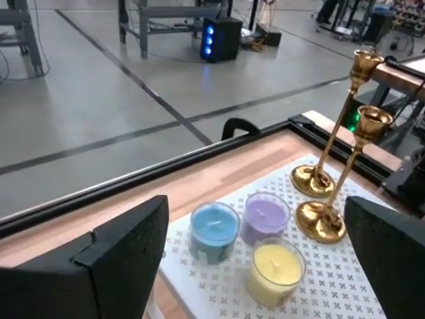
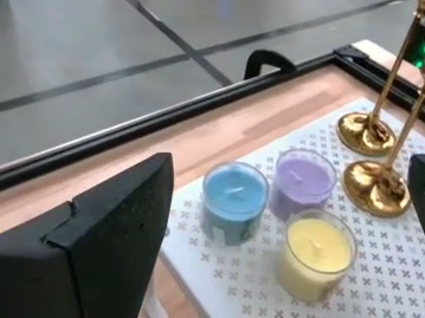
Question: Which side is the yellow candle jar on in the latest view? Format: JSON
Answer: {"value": "right"}

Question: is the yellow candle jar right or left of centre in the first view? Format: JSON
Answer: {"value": "right"}

